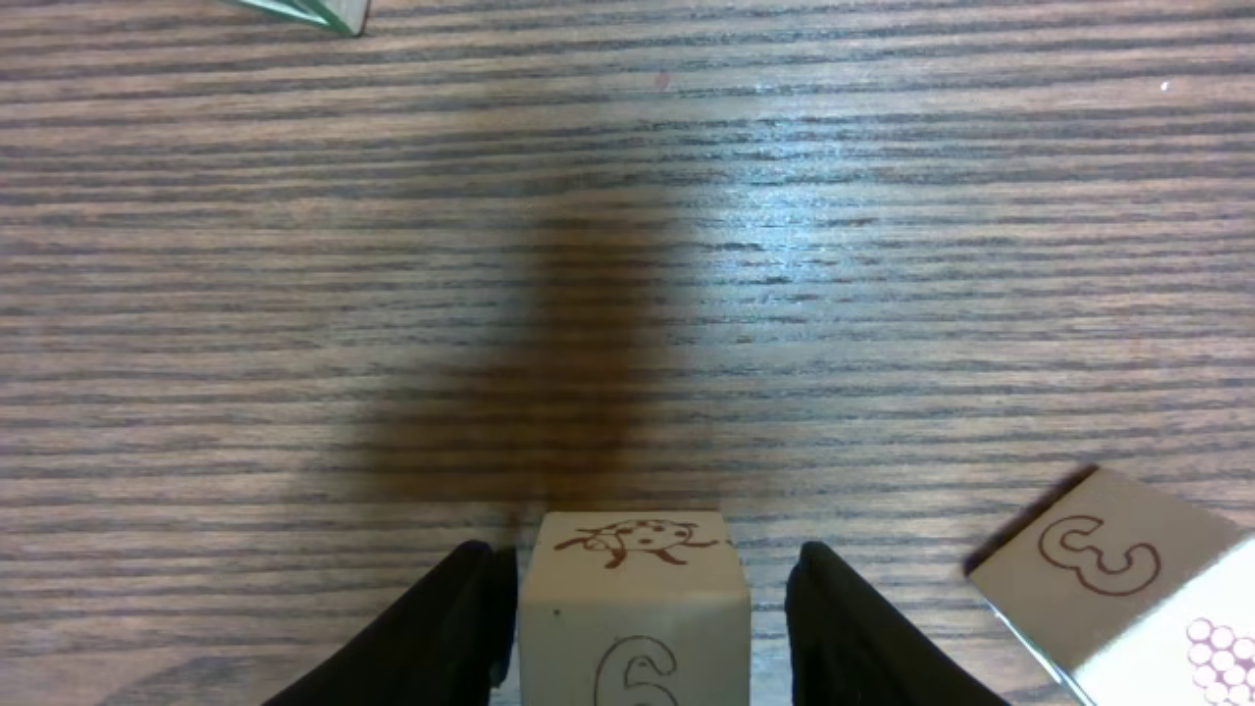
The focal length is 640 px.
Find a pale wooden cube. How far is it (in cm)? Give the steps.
Pixel: (634, 605)
Endpoints: (520, 608), (750, 608)
Size in the image = 750 - 520 = 230 px
Real size ≈ 3.0 cm
Distance from the camera = focal length × real size / size in the image = 640 × 3.0 / 230 = 8.3 cm
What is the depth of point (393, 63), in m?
0.10
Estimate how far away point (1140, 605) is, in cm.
8.4
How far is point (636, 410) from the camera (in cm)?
10.9
